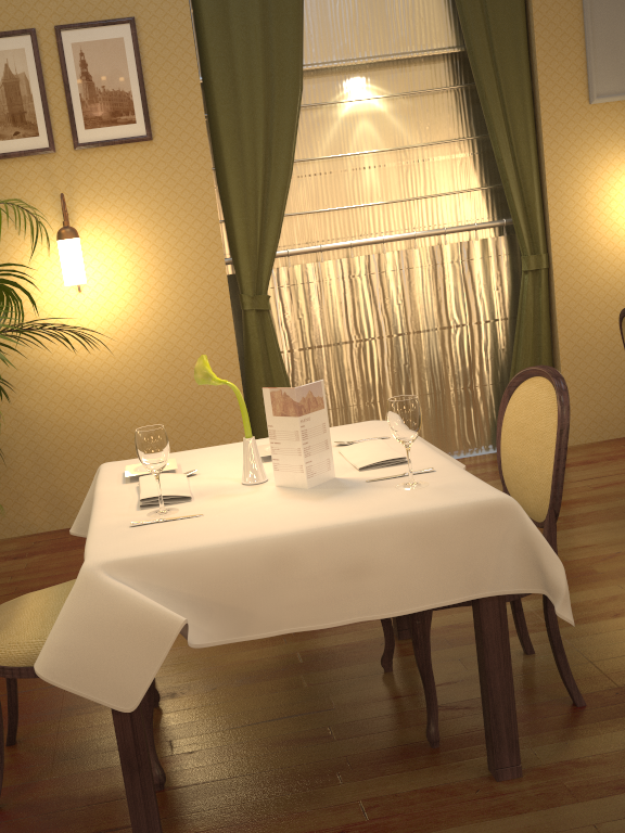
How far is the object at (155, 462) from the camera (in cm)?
249.9
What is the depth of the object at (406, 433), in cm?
243.2
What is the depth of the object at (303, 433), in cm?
257.3
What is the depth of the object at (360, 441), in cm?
302.1
